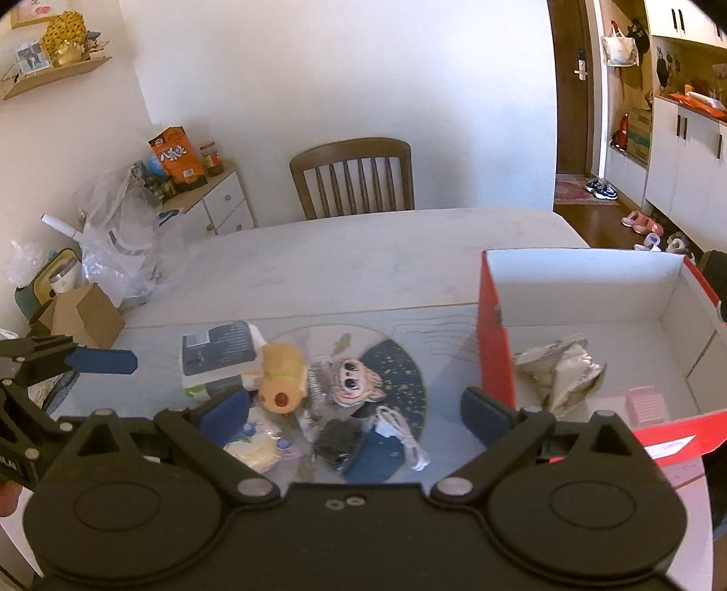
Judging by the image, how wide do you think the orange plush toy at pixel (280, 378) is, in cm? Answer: 4.8 cm
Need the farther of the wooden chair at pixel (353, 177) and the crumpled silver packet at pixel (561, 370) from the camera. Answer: the wooden chair
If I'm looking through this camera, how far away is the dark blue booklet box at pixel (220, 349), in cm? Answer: 36.3 cm
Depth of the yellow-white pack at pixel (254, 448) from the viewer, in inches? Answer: 10.8 in
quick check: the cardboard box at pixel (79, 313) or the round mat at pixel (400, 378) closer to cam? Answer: the round mat
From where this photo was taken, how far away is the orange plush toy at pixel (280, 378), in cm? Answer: 31.3 cm
